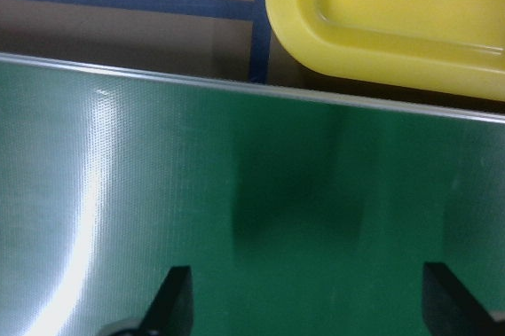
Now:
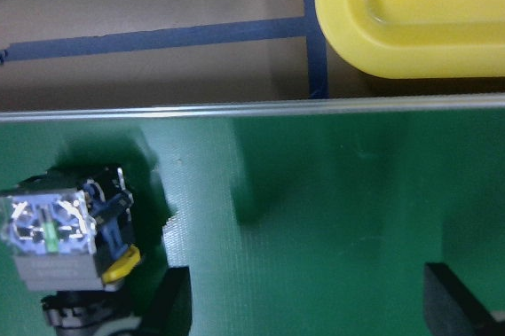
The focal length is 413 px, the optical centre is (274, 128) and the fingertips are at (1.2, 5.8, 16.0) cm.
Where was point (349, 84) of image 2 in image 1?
[286, 74]
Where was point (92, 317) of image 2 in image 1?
out of view
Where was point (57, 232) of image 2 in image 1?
out of view
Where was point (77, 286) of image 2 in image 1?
out of view
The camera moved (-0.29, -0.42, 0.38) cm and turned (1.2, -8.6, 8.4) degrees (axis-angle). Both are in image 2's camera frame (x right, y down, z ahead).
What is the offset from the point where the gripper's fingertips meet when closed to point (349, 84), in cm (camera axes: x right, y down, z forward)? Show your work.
Same point in image 1: (286, 74)
Lens distortion: small
Corrected for the turn = (286, 74) rotated by (-1.2, 8.6, -8.4) degrees = (341, 76)
Parallax in x = 341 - 349 = -8 px, too small to triangulate
Depth ~ 21.5 cm
Right of the camera = (x - centre x) * depth / focal length = (349 - 274) * 21.5 / 413 = 3.9 cm
Down from the camera = (y - centre y) * depth / focal length = (84 - 128) * 21.5 / 413 = -2.3 cm
From the fingertips = (right, down, depth) - fingertips = (3.9, -2.3, 21.5) - (1.2, 5.8, 16.0) = (2.7, -8.1, 5.5) cm
Between the fingers? no
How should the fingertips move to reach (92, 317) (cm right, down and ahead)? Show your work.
Same point in image 1: out of view, so can't triangulate
Depth ~ 15.9 cm
Right of the camera = (x - centre x) * depth / focal length = (92 - 274) * 15.9 / 413 = -7.0 cm
Down from the camera = (y - centre y) * depth / focal length = (317 - 128) * 15.9 / 413 = 7.3 cm
From the fingertips = (right, down, depth) - fingertips = (-7.0, 7.3, 15.9) - (1.2, 5.8, 16.0) = (-8.2, 1.5, -0.1) cm
Between the fingers? no
